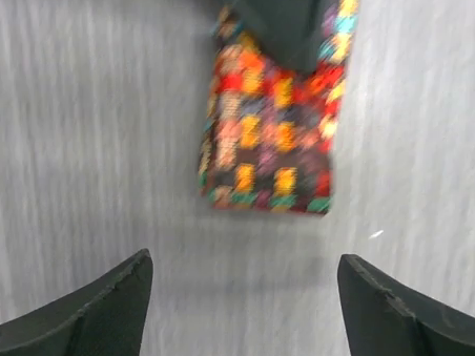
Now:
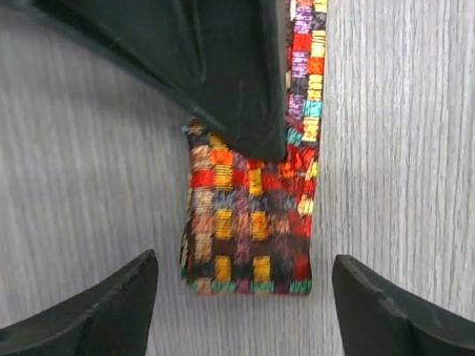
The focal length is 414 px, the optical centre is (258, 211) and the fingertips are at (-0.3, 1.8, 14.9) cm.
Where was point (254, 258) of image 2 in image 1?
[276, 171]
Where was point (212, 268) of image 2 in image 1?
[233, 177]
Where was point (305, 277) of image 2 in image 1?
[325, 195]
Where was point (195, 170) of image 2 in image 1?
[223, 74]
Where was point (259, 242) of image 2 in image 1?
[283, 153]
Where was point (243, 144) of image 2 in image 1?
[278, 47]
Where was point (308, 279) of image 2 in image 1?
[328, 197]
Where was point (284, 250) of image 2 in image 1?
[307, 165]
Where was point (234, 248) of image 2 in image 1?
[258, 157]
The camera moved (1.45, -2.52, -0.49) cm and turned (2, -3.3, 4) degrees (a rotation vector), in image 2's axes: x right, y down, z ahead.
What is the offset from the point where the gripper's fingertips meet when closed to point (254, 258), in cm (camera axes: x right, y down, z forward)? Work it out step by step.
Match in image 1: (276, 171)
Lens distortion: small
With the camera's turn undone = (276, 171) rotated by (-2, 3.3, -4) degrees = (298, 183)
Parallax in y = 183 - 258 = -75 px
Pixels from centre = 183 - 211 = -28 px
Depth = (focal length * move down - pixels from centre * move ahead) / parallax = (414 * (-2.52) - (-28) * (-0.49)) / (-75) = (-1043.28 - 13.72) / (-75) = -1057 / (-75) = 14.1 cm
Right of the camera = (x - centre x) * depth / focal length = (254 - 258) * 14.1 / 414 = -0.1 cm
Down from the camera = (y - centre y) * depth / focal length = (258 - 211) * 14.1 / 414 = 1.6 cm
Offset = (right, down, depth) - fingertips = (-0.1, 1.6, 14.1) - (-0.3, 1.8, 14.9) = (0.2, -0.2, -0.8) cm
Between the fingers? yes
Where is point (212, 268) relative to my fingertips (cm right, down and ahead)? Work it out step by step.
Match in image 1: (233, 177)
Lens distortion: small
With the camera's turn undone = (233, 177) rotated by (-2, 3.3, -4) degrees = (255, 193)
Parallax in y = 193 - 268 = -75 px
Pixels from centre = 193 - 211 = -18 px
Depth = (focal length * move down - pixels from centre * move ahead) / parallax = (414 * (-2.52) - (-18) * (-0.49)) / (-75) = (-1043.28 - 8.82) / (-75) = -1052.1 / (-75) = 14.0 cm
Right of the camera = (x - centre x) * depth / focal length = (212 - 258) * 14.0 / 414 = -1.6 cm
Down from the camera = (y - centre y) * depth / focal length = (268 - 211) * 14.0 / 414 = 1.9 cm
Offset = (right, down, depth) - fingertips = (-1.6, 1.9, 14.0) - (-0.3, 1.8, 14.9) = (-1.3, 0.1, -0.9) cm
Between the fingers? yes
